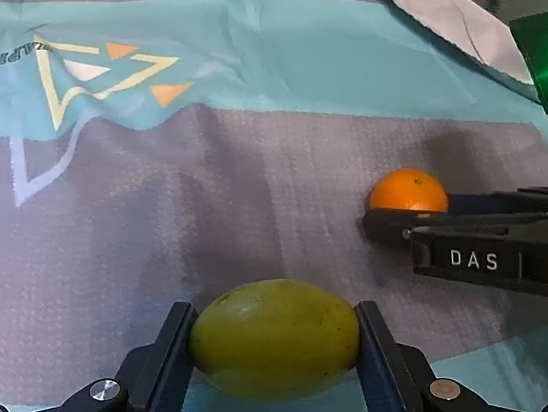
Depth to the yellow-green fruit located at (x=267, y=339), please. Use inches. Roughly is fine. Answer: roughly 4 inches
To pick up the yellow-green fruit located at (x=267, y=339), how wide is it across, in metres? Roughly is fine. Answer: roughly 0.04 metres
